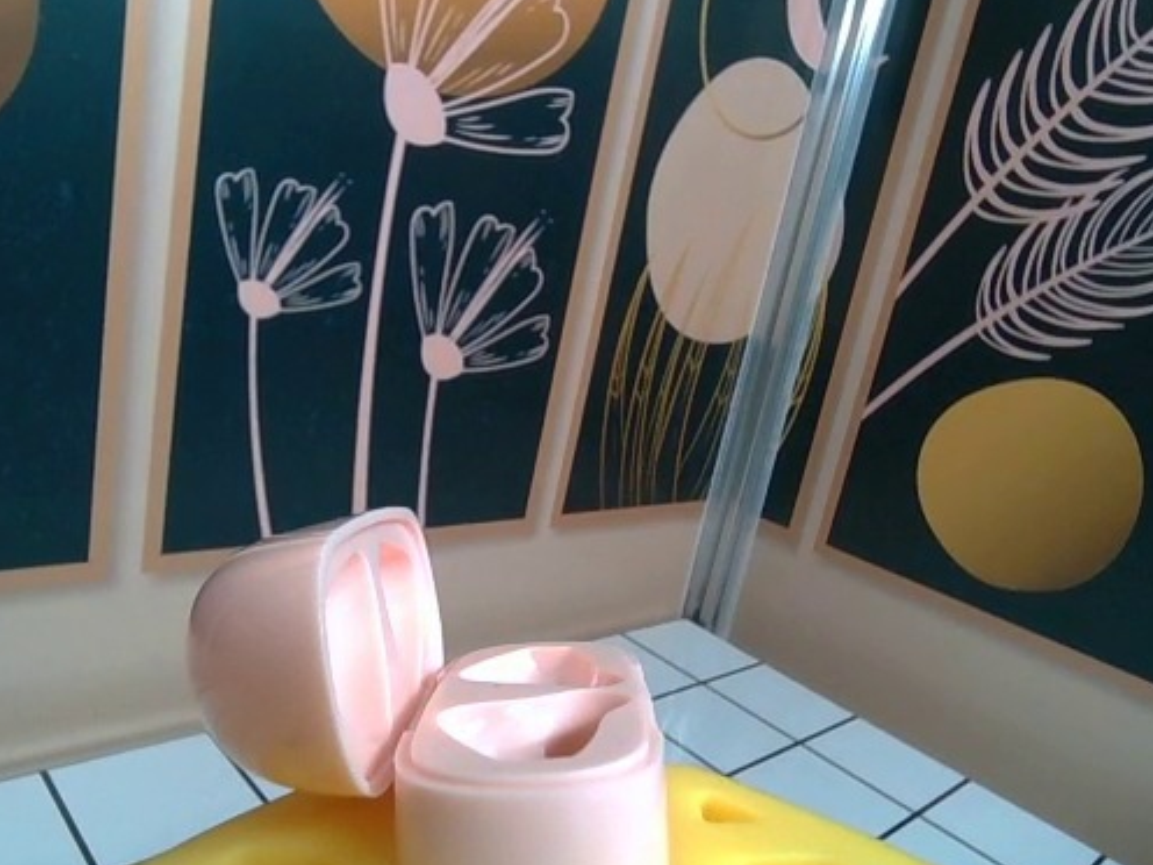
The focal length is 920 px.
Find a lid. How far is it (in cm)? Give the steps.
Pixel: (314, 631)
Edges: (296, 533), (340, 794)
Apparent span = √((340 - 296)² + (794 - 533)²) = 265 px
Actual span ≈ 2.1 cm
Distance from the camera = focal length × actual span / apparent span = 920 × 2.1 / 265 = 7.3 cm
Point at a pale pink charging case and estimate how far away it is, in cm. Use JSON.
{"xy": [484, 831], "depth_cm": 6.1}
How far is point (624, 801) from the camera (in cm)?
6.4
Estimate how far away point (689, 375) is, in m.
0.862
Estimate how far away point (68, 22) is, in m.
0.449
